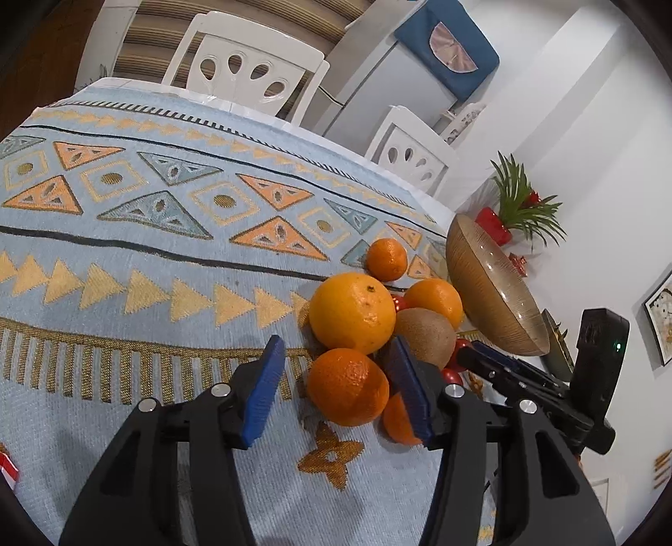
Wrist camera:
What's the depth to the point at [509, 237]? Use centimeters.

75.8 cm

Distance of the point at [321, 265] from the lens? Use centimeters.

21.5 cm

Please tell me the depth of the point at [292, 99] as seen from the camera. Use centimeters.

56.2 cm

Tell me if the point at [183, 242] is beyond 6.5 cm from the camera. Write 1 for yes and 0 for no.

1

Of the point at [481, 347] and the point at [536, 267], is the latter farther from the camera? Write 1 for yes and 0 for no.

1

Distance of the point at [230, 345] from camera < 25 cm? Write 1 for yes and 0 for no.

1

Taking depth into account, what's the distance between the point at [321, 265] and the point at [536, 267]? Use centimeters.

93.7 cm

